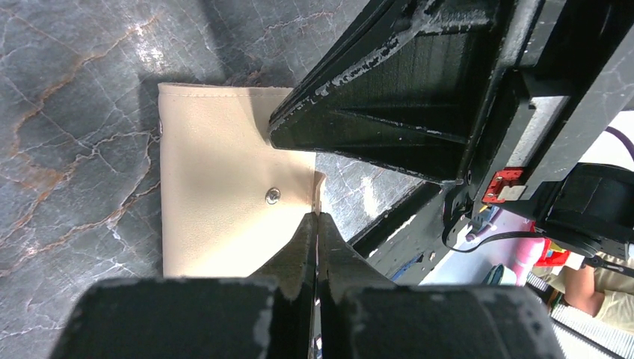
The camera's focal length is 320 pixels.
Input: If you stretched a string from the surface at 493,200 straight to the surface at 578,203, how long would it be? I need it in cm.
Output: 26.9 cm
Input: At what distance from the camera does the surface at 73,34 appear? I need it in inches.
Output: 4.0 in
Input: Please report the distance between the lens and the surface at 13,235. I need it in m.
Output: 0.109 m
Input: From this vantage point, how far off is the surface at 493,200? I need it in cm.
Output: 11.4 cm
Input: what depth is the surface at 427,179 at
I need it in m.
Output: 0.124 m
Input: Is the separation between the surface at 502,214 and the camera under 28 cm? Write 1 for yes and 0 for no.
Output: 0
